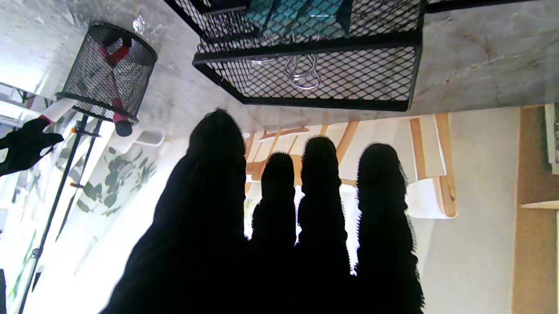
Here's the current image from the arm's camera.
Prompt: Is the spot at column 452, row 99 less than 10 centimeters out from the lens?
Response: no

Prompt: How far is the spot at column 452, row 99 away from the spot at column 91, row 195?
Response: 124.4 centimeters

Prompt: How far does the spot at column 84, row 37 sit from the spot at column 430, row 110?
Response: 44.2 centimeters

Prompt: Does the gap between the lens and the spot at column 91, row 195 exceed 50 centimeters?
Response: yes

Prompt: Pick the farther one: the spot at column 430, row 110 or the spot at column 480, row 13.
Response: the spot at column 430, row 110

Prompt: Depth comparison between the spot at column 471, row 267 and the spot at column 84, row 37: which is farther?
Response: the spot at column 84, row 37

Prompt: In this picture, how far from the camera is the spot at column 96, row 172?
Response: 105.3 centimeters

